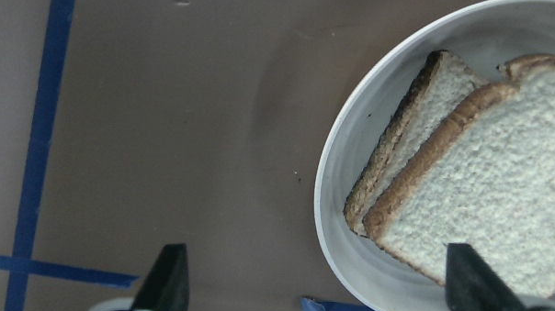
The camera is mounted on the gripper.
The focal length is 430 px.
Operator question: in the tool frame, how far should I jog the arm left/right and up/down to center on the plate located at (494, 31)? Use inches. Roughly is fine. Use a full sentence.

Aligning the claw with the plate located at (494, 31) in the tool frame takes 4 inches to the right and 3 inches up.

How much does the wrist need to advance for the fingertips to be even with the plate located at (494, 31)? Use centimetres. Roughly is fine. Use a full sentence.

The forward distance from the fingertips along the tool axis to the plate located at (494, 31) is 7 centimetres.

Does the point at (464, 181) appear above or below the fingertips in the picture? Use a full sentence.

The point at (464, 181) appears above the fingertips in the picture.

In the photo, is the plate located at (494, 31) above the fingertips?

Yes.

